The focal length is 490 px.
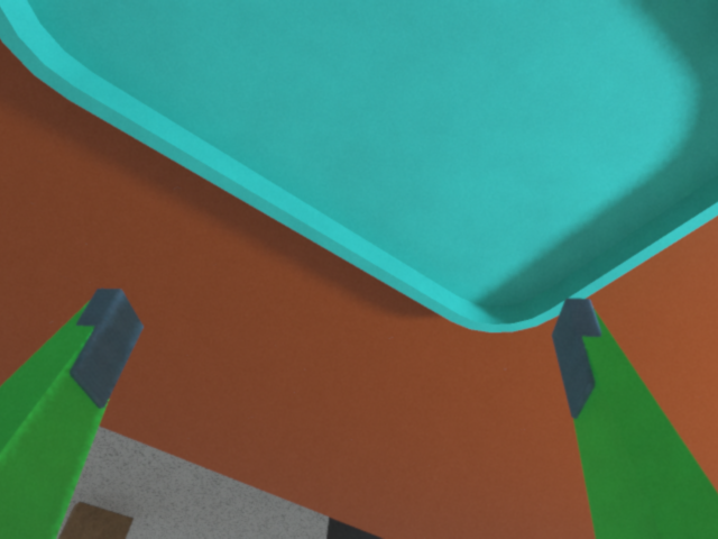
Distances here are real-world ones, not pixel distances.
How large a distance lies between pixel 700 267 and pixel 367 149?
0.658 feet

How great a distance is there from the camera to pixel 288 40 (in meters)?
0.199

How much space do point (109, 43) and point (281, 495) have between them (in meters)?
0.456

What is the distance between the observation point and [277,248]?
281 mm

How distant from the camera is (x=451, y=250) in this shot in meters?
0.267

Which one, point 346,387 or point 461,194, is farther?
point 346,387

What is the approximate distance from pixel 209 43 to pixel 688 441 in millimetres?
455

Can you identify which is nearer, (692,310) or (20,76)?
(20,76)

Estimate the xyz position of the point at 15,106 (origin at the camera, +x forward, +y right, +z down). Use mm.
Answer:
(236, -154, -74)

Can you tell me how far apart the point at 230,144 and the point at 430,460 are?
0.341 metres

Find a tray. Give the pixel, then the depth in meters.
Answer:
(445, 125), 0.216 meters

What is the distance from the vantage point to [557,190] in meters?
0.233

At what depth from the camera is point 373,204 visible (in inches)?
9.86

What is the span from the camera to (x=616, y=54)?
0.616 ft

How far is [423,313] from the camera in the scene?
0.309 metres

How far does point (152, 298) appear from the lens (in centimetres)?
32.0

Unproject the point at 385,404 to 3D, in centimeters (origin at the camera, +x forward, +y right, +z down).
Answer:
(38.6, 2.2, 10.7)
